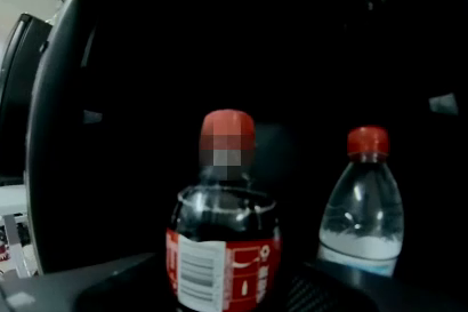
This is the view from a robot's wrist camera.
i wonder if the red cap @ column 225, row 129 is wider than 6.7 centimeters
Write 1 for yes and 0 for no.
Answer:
0
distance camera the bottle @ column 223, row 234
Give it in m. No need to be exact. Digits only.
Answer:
0.07
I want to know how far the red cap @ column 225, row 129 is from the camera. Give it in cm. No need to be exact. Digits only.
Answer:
8
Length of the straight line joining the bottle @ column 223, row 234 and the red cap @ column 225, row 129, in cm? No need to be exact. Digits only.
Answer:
5
